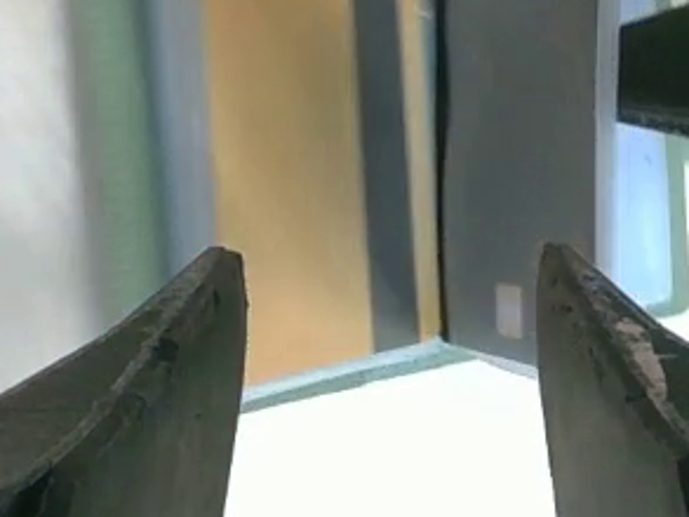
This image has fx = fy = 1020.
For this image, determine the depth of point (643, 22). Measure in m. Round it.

0.20 m or so.

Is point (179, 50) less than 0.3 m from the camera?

Yes

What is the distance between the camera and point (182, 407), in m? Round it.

Roughly 0.10 m.

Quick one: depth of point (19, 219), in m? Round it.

0.20 m or so.

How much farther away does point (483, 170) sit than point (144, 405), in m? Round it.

That's about 0.13 m.

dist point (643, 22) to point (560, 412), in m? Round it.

approx 0.11 m

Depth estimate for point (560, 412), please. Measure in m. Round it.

The camera is 0.12 m from point (560, 412).

